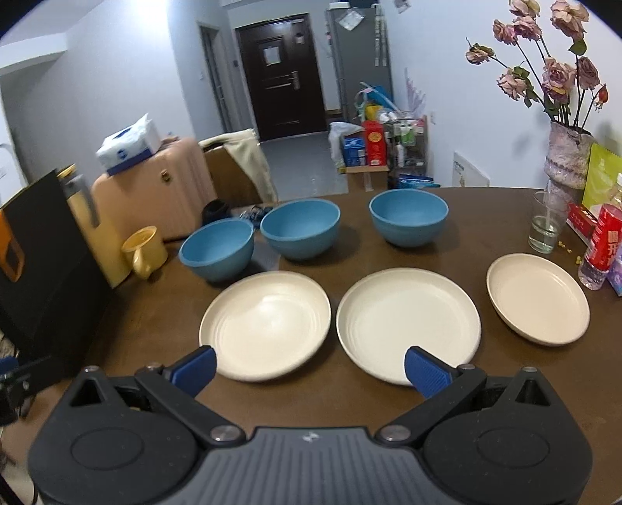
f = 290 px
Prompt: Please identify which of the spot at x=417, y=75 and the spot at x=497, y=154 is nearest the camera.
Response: The spot at x=497, y=154.

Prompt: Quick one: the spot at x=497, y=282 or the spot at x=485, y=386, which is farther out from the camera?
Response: The spot at x=497, y=282.

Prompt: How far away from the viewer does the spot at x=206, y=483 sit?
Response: 39 mm.

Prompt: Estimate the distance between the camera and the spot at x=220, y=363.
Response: 377 mm.

